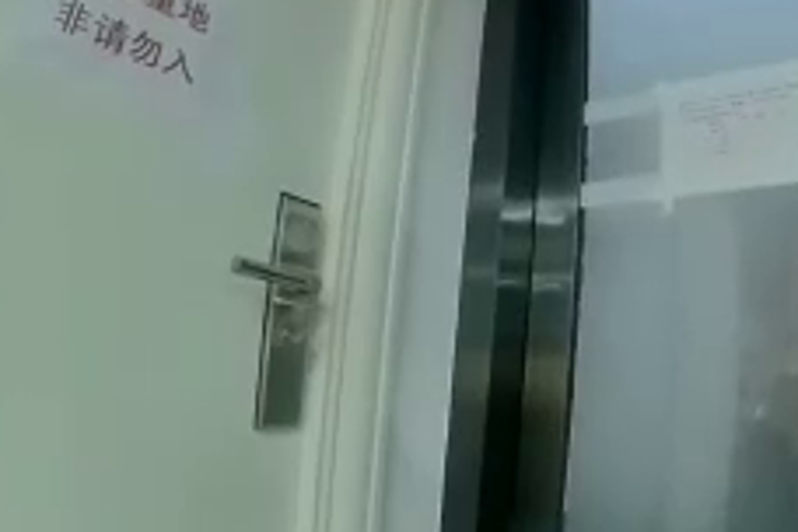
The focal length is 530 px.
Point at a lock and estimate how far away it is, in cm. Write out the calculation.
Position in the image: (288, 306)
Edges: (269, 429), (282, 195)
Apparent span = √((282 − 269)² + (429 − 195)²) = 234 px
Actual span ≈ 32.8 cm
Depth = focal length × actual span ÷ apparent span = 530 × 32.8 ÷ 234 = 74.3 cm
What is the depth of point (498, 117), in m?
0.996
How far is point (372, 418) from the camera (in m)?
0.791
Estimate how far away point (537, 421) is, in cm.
100.5
